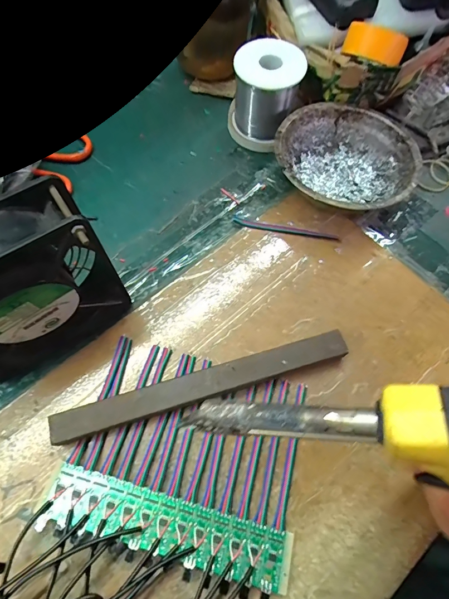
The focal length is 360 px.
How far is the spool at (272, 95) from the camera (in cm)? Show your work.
Edges: (281, 39), (239, 145)
Actual size ≈ 11.2 cm
Size in the image = √((281 − 239)² + (145 − 39)²) = 114 px
Distance from the camera = focal length × actual size ÷ size in the image = 360 × 11.2 ÷ 114 = 35.4 cm
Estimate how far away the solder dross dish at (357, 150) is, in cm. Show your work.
Edges: (275, 156), (421, 156)
Actual size ≈ 13.6 cm
Size in the image = 421 − 275 = 146 px
Distance from the camera = focal length × actual size ÷ size in the image = 360 × 13.6 ÷ 146 = 33.5 cm
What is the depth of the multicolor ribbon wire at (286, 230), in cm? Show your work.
Edges: (233, 220), (339, 240)
Actual size ≈ 9.9 cm
Size in the image = √((339 − 233)² + (240 − 220)²) = 108 px
Distance from the camera = focal length × actual size ÷ size in the image = 360 × 9.9 ÷ 108 = 33.0 cm
